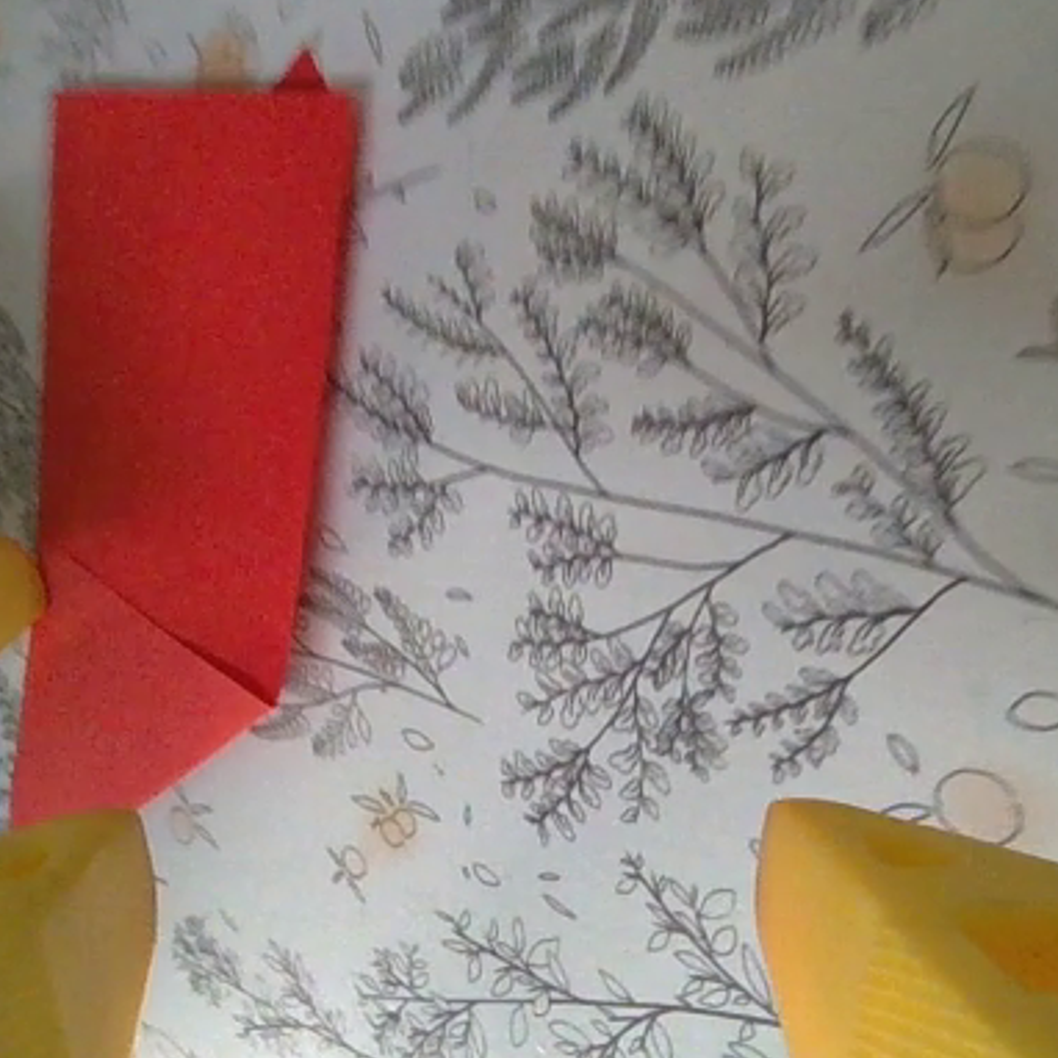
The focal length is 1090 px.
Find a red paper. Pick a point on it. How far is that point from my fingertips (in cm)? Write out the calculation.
Where the fingertips would meet: pixel (456, 859), depth ≈ 9.3 cm
Red paper: pixel (198, 200), depth ≈ 20.5 cm
Ahead = object depth - fingertip depth = 20.5 - 9.3 = 11.2 cm
Right of the fingertips ≈ -4.8 cm
Down from the fingertips ≈ -8.2 cm
Total distance = sqrt(ahead^2 + right^2 + down^2) = sqrt(11.2^2 + (-4.8)^2 + (-8.2)^2) = 14.7 cm
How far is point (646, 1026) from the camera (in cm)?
15.4
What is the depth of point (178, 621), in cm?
21.8
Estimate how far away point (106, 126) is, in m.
0.223
